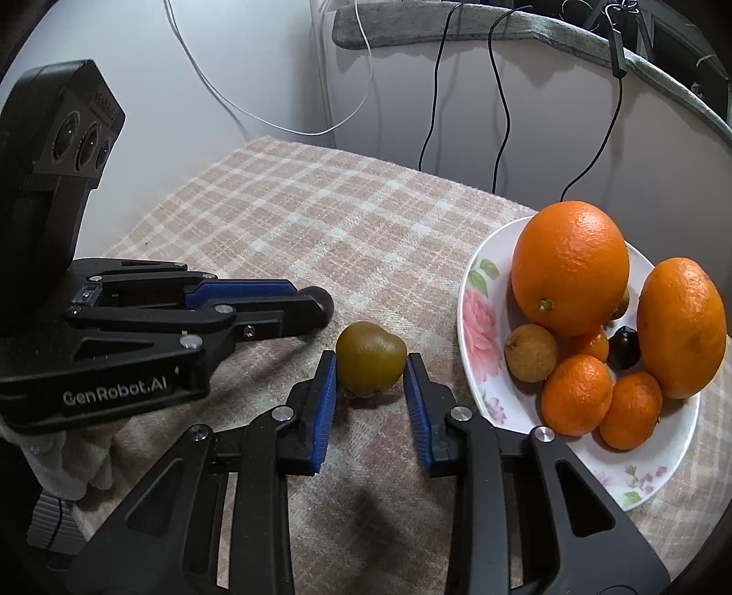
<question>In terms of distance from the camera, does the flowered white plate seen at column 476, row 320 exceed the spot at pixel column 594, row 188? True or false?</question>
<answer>false</answer>
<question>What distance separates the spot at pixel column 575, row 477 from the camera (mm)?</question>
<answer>46 mm</answer>
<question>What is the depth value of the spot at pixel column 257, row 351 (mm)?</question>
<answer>149 mm</answer>
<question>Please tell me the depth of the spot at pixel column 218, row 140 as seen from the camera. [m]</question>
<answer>0.315 m</answer>
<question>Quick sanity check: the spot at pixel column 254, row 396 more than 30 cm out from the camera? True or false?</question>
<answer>false</answer>
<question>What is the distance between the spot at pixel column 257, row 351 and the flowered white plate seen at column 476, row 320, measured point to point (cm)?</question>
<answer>11.7 cm</answer>
